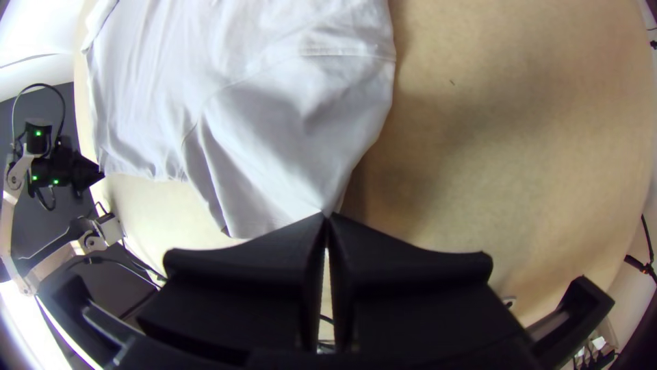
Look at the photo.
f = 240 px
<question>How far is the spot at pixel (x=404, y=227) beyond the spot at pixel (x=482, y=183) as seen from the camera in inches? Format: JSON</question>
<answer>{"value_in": 1.0}</answer>
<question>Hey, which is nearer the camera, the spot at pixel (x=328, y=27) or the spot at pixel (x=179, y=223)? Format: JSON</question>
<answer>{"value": "spot at pixel (x=328, y=27)"}</answer>
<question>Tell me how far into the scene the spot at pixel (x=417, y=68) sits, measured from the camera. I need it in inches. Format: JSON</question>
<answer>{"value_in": 5.0}</answer>
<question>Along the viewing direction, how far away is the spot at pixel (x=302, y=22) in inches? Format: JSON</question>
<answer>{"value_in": 5.2}</answer>
